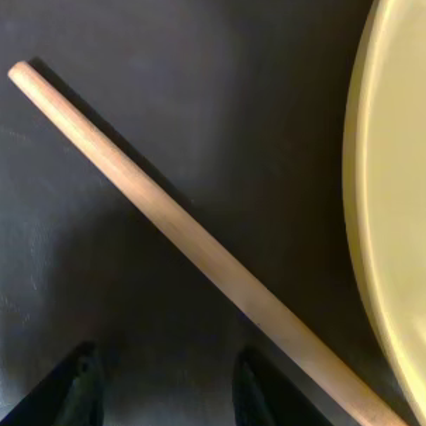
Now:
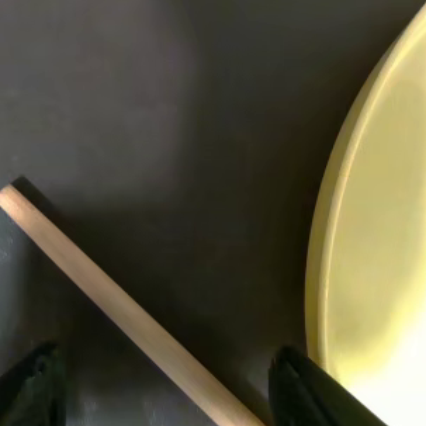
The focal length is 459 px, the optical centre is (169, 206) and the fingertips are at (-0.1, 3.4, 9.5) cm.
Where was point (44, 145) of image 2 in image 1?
[61, 25]
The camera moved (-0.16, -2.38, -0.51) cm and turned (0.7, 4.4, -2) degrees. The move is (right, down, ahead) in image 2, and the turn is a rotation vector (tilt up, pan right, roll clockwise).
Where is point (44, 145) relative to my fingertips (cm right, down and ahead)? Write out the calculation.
In image 1: (61, 25)
Lens distortion: small
Corrected for the turn = (61, 25) rotated by (-0.7, -4.4, 2) degrees = (30, 23)
Disparity in y = 23 − 145 = -122 px
Pixels from centre = 23 − 206 = -183 px
Depth = (focal length × move down − pixels from centre × move ahead) ÷ disparity = (459 × (-2.38) − (-183) × (-0.51)) ÷ (-122) = (-1092.42 − 93.33) ÷ (-122) = -1185.75 ÷ (-122) = 9.7 cm
Right of the camera = (x − centre x) × depth ÷ focal length = (44 − 169) × 9.7 ÷ 459 = -2.6 cm
Down from the camera = (y − centre y) × depth ÷ focal length = (145 − 206) × 9.7 ÷ 459 = -1.3 cm
Offset = (right, down, depth) − fingertips = (-2.6, -1.3, 9.7) − (-0.1, 3.4, 9.5) = (-2.5, -4.7, 0.2) cm
Would the fingertips close on that exact spot? no
